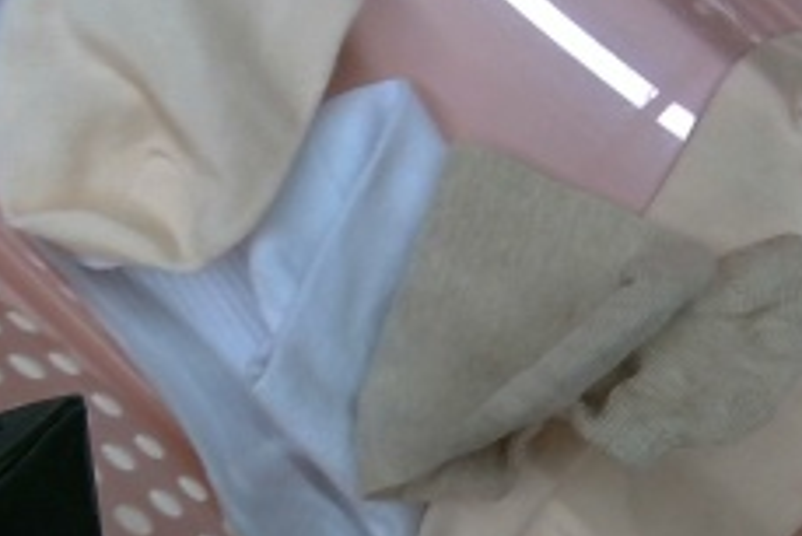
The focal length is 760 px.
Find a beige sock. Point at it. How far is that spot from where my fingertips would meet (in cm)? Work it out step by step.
Where the fingertips would meet: at (458, 419), depth ~ 11.2 cm
Beige sock: at (544, 282), depth ~ 16.9 cm
Forward = object depth - fingertip depth = 16.9 - 11.2 = 5.7 cm
Right of the fingertips ~ 2.4 cm
Down from the fingertips ~ -2.7 cm
Total distance = sqrt(forward**2 + right**2 + down**2) = sqrt(5.7**2 + 2.4**2 + (-2.7)**2) = 6.7 cm
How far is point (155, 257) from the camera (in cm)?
17.2
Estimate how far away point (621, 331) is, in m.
0.14
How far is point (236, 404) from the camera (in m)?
0.20
